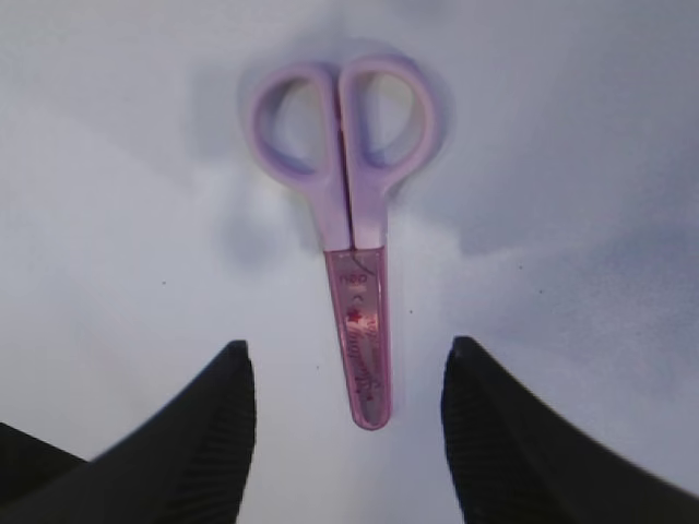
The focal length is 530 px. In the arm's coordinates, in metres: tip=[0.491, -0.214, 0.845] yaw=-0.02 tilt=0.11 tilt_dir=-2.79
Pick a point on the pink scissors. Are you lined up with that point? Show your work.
Pink scissors: at (346, 229)
Where the gripper would land: (358, 259)
Offset right in the picture ~ -0.003 m
Offset up in the picture ~ 0.009 m
Picture right, in the arm's axes = (cos(yaw), sin(yaw)) = (cos(-0.02), sin(-0.02)) = (1.000, -0.020)
Picture up, in the arm's axes = (-sin(yaw), cos(yaw)) = (0.020, 1.000)
Move = offset right * picture right + offset up * picture up = -0.003 * (1.000, -0.020) + 0.009 * (0.020, 1.000) = (-0.003, 0.009) m
Target = tip + move = (0.491, -0.214) + (-0.003, 0.009) = (0.488, -0.205) m
Distance to move = sqrt((-0.003)**2 + 0.009**2) = 0.009 m
Lined up (within 0.02 m)? 0.009 < 0.02, so yes
